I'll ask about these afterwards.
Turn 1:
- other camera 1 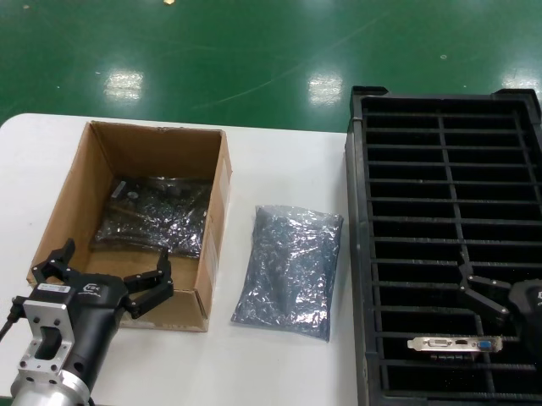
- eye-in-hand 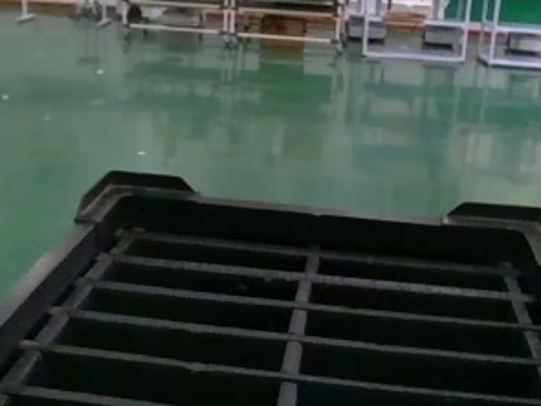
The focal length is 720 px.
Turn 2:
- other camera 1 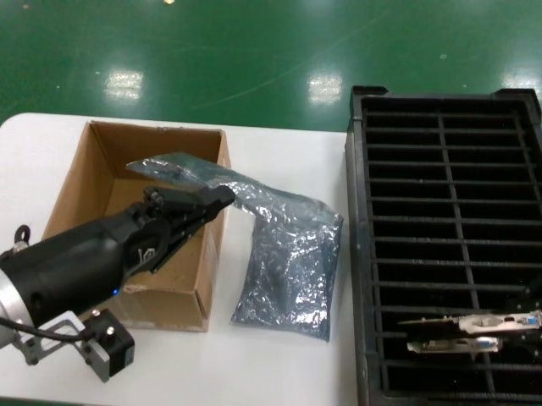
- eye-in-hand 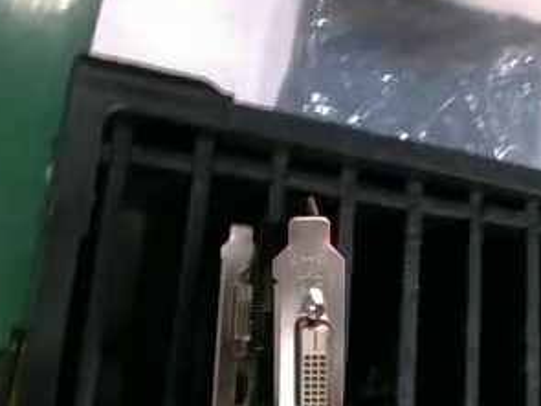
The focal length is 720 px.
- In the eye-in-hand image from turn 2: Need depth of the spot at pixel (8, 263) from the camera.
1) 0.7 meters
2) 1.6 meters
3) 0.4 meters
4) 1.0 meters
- 4)
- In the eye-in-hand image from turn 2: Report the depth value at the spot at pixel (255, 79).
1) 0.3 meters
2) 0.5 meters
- 2)
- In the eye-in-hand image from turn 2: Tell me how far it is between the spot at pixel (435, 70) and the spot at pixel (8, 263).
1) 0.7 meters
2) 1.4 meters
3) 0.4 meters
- 1)
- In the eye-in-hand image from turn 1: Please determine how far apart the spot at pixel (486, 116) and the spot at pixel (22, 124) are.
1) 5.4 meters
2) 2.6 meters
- 2)
